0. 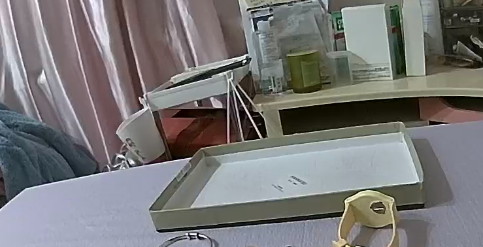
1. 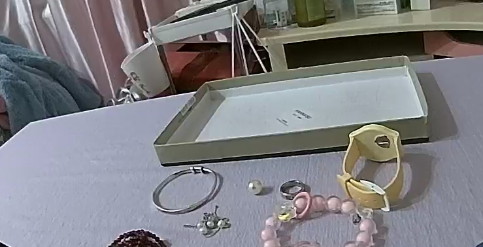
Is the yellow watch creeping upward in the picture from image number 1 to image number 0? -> no
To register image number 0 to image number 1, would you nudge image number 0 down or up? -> up
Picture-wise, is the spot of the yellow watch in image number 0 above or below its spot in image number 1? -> below
